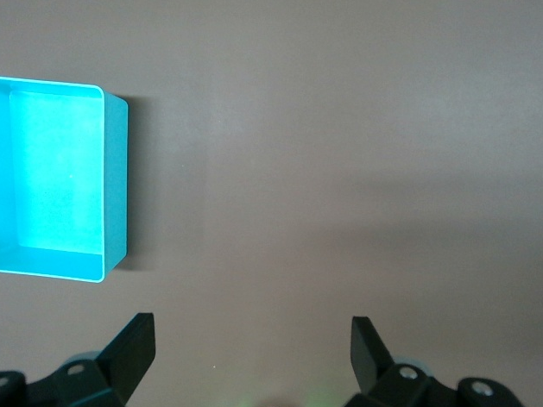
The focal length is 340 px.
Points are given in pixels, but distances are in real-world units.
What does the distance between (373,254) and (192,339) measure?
40.7 cm

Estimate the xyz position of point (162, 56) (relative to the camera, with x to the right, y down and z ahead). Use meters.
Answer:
(-0.192, -0.260, 0.594)

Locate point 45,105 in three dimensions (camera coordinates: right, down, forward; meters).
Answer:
(-0.417, -0.181, 0.618)

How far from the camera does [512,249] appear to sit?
0.624 m

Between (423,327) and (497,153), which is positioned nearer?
(497,153)

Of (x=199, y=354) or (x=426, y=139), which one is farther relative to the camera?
(x=199, y=354)

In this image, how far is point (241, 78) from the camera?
594 millimetres

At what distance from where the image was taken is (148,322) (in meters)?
0.143

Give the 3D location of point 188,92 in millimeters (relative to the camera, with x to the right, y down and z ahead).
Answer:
(-149, -199, 603)

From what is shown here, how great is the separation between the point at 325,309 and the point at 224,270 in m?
0.214

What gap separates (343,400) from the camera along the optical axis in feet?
2.286

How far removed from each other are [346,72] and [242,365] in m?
0.609

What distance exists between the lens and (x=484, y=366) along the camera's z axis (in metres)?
0.668

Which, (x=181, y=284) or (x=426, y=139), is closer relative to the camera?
(x=426, y=139)

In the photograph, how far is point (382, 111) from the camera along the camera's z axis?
593mm

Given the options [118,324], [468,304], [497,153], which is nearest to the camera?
[497,153]

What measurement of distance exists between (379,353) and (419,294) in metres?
0.600

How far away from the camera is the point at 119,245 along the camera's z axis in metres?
0.622

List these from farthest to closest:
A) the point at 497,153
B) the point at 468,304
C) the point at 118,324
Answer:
1. the point at 118,324
2. the point at 468,304
3. the point at 497,153

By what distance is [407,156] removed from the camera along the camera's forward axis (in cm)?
60.4

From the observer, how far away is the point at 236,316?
0.674 m

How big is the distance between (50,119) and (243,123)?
0.361 metres

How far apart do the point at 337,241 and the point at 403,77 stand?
1.035 feet
